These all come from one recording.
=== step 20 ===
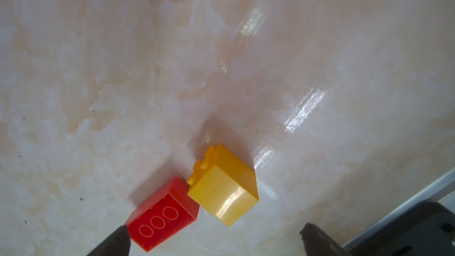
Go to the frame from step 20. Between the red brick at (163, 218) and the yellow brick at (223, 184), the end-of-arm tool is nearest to the yellow brick.
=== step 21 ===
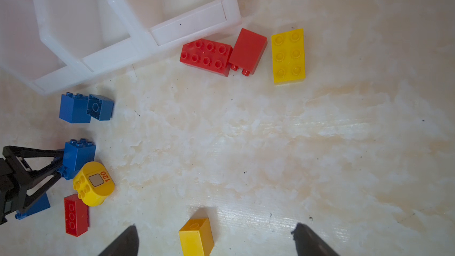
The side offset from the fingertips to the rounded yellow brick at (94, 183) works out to 7.7 in left.
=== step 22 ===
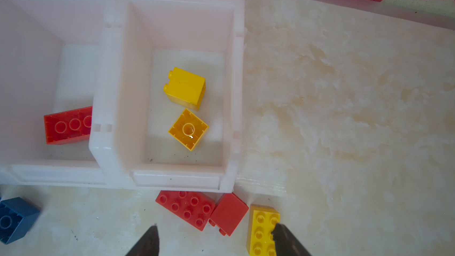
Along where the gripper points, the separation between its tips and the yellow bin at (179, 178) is 3.5 in.
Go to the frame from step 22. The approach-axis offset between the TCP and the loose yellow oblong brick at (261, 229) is 3.1 in.
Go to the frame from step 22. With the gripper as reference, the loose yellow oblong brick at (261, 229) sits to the right.
